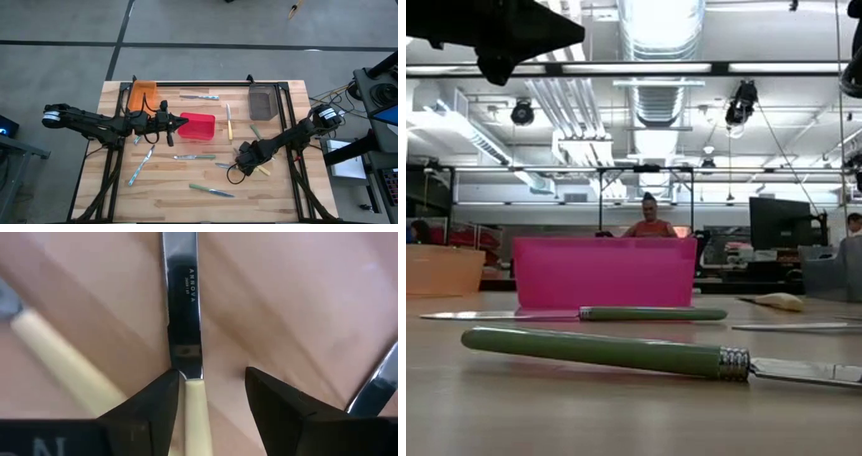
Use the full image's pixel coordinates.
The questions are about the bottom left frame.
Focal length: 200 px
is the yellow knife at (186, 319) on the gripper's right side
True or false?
False.

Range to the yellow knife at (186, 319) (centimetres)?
That's 9.4 cm.

